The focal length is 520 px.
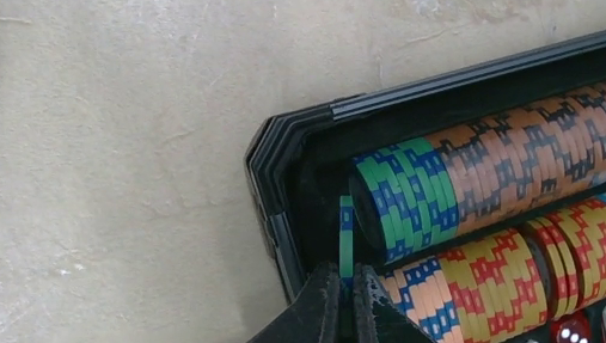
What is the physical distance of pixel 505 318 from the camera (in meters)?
0.175

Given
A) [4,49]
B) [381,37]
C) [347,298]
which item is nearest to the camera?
[347,298]

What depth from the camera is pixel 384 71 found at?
20.8 centimetres

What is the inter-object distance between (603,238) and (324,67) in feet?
0.407

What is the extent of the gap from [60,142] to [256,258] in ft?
0.264

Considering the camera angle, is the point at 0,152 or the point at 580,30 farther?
the point at 580,30

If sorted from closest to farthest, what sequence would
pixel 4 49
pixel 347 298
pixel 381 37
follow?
pixel 347 298 → pixel 4 49 → pixel 381 37

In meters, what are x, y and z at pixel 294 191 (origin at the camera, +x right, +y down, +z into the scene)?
(-0.002, 0.006, 0.159)

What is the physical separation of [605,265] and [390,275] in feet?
0.266

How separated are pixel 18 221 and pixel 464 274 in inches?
6.14

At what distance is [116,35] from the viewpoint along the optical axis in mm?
190

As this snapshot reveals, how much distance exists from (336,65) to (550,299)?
12.1cm

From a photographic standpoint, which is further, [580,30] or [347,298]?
[580,30]

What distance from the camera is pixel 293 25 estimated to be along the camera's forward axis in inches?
7.89

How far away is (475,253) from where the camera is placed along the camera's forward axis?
0.183 m

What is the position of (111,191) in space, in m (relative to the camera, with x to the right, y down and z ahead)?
(-0.068, 0.007, 0.193)

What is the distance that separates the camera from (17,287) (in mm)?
189

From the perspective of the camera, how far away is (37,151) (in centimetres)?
18.8

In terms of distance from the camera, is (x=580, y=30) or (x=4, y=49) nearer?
(x=4, y=49)

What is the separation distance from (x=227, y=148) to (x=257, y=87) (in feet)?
0.084

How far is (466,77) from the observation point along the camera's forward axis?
6.30 inches

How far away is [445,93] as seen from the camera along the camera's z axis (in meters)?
0.169

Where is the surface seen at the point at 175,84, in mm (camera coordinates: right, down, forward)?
(-46, -31, 194)
